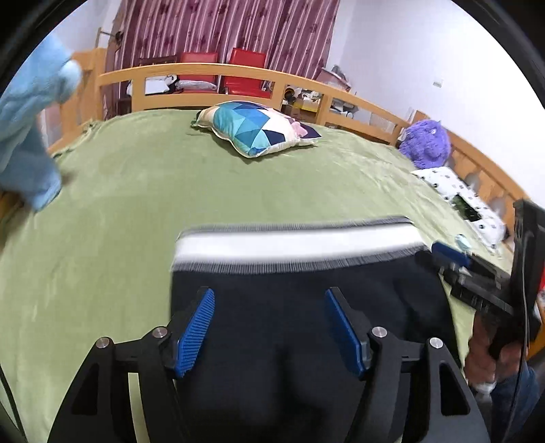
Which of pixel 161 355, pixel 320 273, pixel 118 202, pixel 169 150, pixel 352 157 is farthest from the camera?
pixel 352 157

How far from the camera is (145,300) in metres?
0.194

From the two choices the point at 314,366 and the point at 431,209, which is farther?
the point at 431,209

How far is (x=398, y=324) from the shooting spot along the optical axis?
175 mm

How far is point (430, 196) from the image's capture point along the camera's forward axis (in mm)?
724

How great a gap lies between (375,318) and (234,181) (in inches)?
13.73

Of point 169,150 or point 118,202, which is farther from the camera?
point 169,150

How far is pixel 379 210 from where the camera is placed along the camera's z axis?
459 millimetres

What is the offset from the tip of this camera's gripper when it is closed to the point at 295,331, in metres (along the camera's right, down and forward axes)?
(0.022, 0.045, 0.034)

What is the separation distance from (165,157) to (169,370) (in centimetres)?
49.8

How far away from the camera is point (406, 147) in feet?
3.712

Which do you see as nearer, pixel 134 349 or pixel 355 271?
pixel 134 349

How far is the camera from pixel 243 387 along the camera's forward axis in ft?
0.412

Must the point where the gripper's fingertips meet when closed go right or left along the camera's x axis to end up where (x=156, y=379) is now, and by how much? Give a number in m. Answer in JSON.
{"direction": "left", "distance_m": 0.035}

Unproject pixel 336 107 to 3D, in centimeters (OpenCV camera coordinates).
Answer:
(70.2, -134.5, 179.2)

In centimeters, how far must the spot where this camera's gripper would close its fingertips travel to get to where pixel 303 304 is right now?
6.4

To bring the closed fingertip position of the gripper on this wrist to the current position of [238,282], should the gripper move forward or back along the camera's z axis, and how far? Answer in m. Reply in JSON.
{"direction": "forward", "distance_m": 0.055}

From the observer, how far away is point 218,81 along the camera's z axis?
1.541 metres

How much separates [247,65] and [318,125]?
1.257m

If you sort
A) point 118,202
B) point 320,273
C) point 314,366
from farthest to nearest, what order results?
point 118,202 → point 320,273 → point 314,366

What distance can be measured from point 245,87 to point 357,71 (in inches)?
48.95

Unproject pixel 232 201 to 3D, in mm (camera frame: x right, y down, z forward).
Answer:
(-64, -62, 357)

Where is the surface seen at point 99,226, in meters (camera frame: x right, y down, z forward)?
(-0.264, -0.017, 0.247)

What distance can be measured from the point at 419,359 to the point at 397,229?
8.63 inches

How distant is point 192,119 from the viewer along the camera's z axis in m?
0.662

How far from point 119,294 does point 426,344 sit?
26.8 centimetres

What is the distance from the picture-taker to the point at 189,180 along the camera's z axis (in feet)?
1.257
